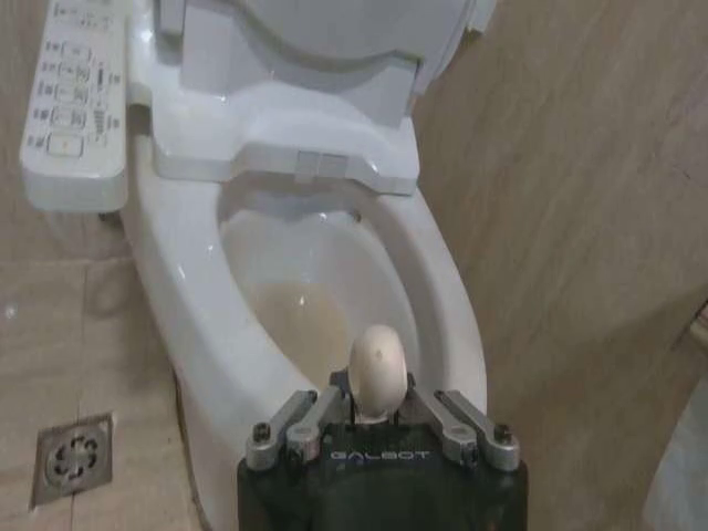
Let me know the depth of pixel [513, 351]. I need it in m.
Relative to the camera, pixel [513, 351] sits at a depth of 0.745m.
Is pixel [413, 92] more remote from the camera than pixel [222, 79]? (yes/no)
Yes
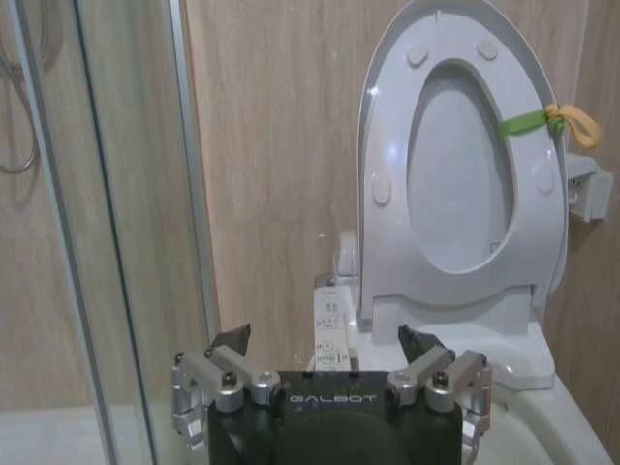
Let me know the depth of pixel [350, 243]. I need it in m.
Relative to the camera, pixel [350, 243] sits at a depth of 0.821m.
Is pixel [422, 78] more remote from the camera than pixel [356, 77]? (yes/no)
No
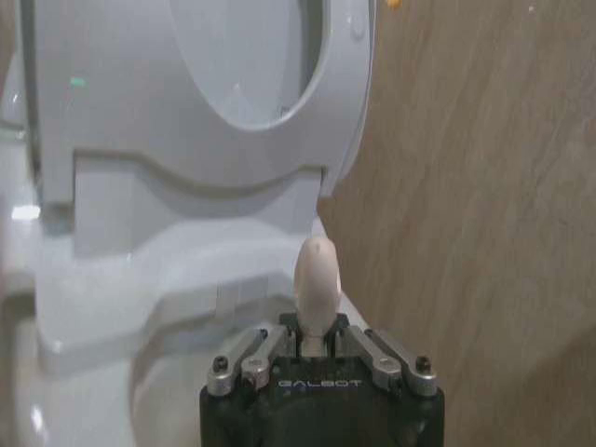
Let me know the depth of pixel [405, 373]. I need it in m.
Relative to the camera, pixel [405, 373] sits at a depth of 0.133m.
Is pixel [553, 144] more remote from the camera than pixel [516, 322]? (yes/no)
No
